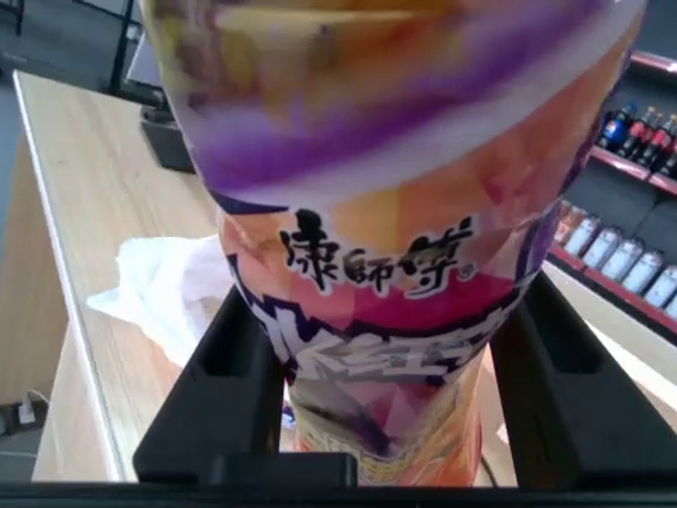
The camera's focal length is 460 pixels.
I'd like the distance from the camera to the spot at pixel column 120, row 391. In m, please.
0.397 m
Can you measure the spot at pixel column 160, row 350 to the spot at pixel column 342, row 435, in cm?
40.0 cm
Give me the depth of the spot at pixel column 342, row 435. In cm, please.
9.9 cm
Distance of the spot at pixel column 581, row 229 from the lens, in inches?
74.2 in
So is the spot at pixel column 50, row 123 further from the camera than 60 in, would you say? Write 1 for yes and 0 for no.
0
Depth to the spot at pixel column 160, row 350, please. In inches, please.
17.9 in
